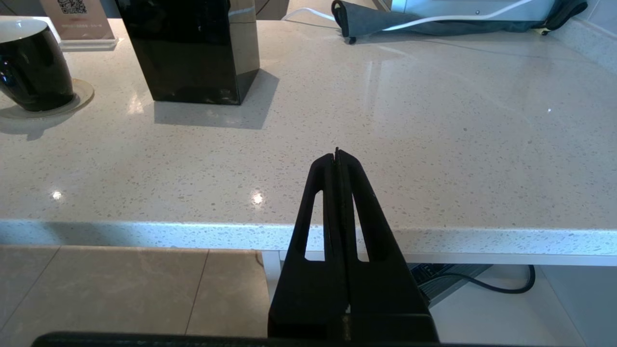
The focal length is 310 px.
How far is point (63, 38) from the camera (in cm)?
59.1
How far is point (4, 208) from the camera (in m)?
0.304
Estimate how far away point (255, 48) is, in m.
0.501
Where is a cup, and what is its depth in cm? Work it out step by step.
Pixel: (33, 67)
Edge pixels: (38, 20), (38, 111)
Size in the image = 111 − 20 = 91 px
True size ≈ 11.9 cm
Depth = focal length × true size / size in the image = 310 × 11.9 / 91 = 40.5 cm
